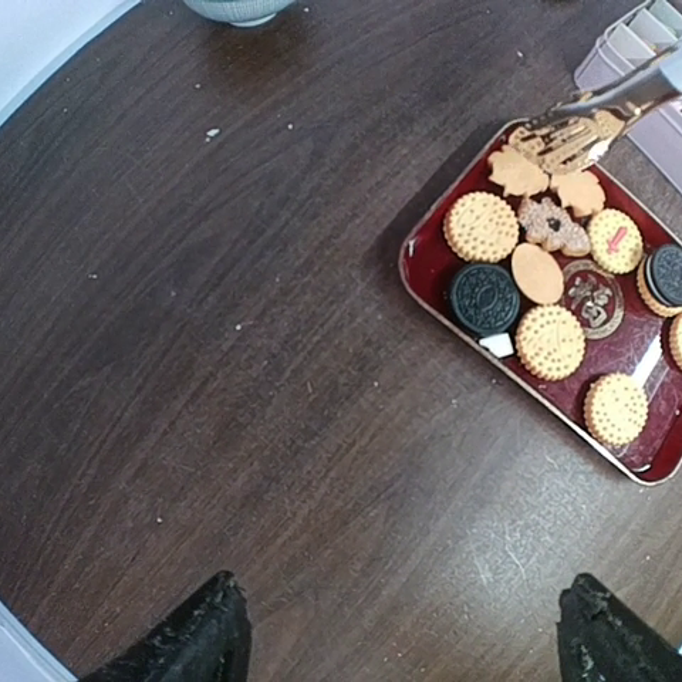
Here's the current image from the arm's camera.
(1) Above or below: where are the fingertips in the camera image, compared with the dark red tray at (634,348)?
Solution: Below
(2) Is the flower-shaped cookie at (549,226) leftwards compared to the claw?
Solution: No
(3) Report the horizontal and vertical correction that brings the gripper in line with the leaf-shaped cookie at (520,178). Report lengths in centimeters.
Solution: right by 7.8, up by 7.1
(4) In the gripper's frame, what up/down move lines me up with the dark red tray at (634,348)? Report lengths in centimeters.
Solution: down by 3.8
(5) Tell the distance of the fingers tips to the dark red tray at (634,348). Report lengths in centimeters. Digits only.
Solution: 27.9
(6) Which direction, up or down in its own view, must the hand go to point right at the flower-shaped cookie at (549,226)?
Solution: up
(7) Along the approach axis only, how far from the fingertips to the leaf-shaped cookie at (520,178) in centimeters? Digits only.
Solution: 25.7
